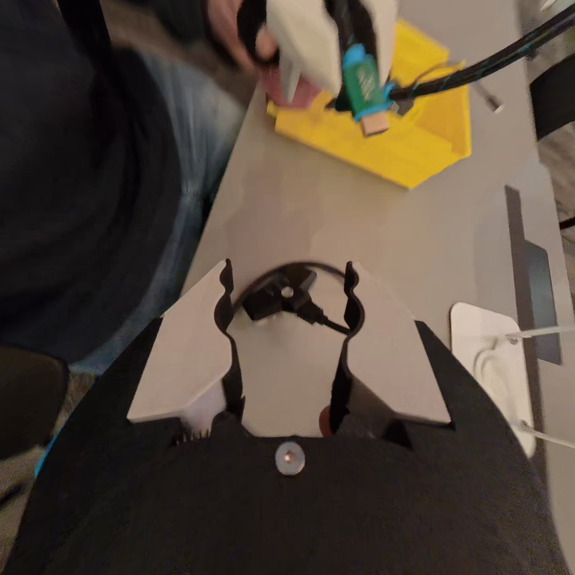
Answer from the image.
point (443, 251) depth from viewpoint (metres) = 0.44
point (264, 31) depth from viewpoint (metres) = 0.15
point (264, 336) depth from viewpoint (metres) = 0.30
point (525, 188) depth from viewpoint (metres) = 0.59
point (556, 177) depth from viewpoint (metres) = 2.12
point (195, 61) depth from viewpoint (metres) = 1.23
